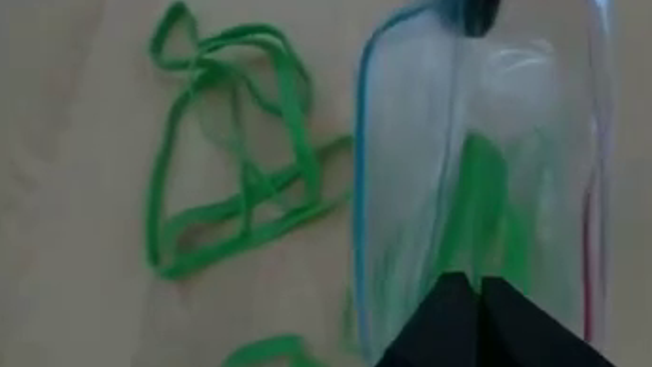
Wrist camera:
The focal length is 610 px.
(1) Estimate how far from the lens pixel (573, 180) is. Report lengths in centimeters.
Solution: 20.9
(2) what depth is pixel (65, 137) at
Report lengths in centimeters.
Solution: 23.0
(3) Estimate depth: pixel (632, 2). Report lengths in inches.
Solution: 9.1
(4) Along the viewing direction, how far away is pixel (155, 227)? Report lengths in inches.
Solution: 8.5
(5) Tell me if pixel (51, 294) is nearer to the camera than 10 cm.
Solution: Nope
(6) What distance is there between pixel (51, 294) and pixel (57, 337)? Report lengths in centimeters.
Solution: 1.4
